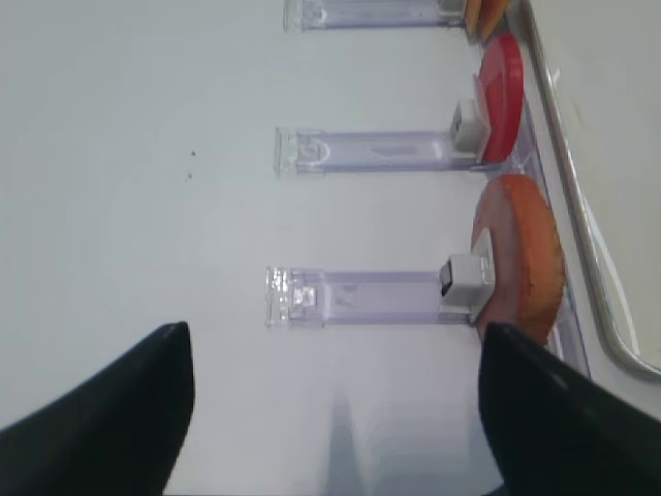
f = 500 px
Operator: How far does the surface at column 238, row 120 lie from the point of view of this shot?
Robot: It's roughly 0.388 m from the lens.
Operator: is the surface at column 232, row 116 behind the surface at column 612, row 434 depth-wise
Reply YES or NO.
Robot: YES.
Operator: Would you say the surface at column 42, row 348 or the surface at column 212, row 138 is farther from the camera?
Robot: The surface at column 212, row 138 is farther.
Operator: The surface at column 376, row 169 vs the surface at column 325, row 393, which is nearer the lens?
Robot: Pretty sure it's the surface at column 325, row 393.
